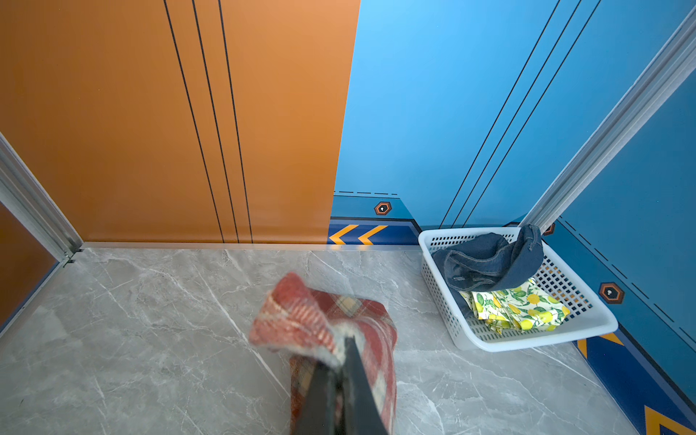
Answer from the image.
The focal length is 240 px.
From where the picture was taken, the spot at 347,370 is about 7 cm away.
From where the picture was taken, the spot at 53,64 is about 37 cm away.
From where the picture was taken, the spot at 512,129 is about 53 cm away.
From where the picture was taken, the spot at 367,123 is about 48 cm away.
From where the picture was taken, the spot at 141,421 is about 37 cm away.
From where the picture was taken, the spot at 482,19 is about 39 cm away.
